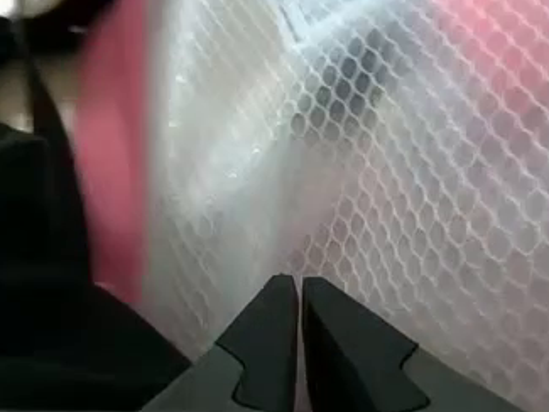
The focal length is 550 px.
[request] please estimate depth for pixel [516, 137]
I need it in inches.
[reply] ~4.2 inches
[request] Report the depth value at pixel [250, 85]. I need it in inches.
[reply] ~5.1 inches
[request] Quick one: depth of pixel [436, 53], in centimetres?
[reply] ~11.4 centimetres
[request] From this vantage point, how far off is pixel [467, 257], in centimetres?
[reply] ~10.7 centimetres
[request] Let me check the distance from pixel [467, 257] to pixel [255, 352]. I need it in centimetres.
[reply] ~5.3 centimetres
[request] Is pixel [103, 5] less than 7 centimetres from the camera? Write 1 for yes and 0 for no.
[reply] 0
